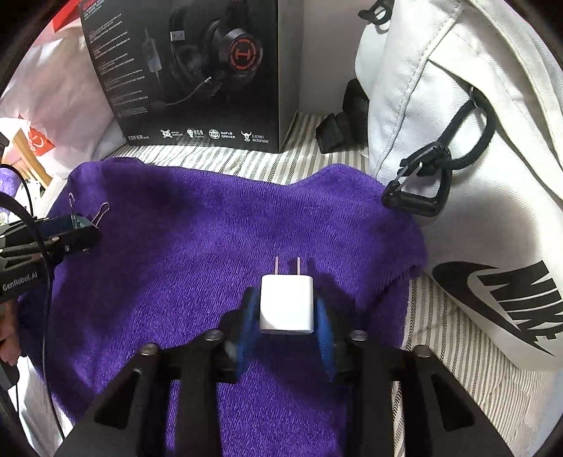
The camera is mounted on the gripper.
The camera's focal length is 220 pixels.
Distance, the surface at (328, 408) to the surface at (334, 141)? 21.6 centimetres
The surface at (177, 332): less than 30 centimetres from camera? Yes
Check whether the distance from the camera to the surface at (334, 141) is below 13 centimetres. No
between the surface at (328, 408) and the surface at (426, 101) which is further from camera The surface at (328, 408)
Compute the depth of the surface at (463, 291) in camera coordinates. 9.9 centimetres
What is the depth value of the surface at (233, 305)? 12.5 centimetres
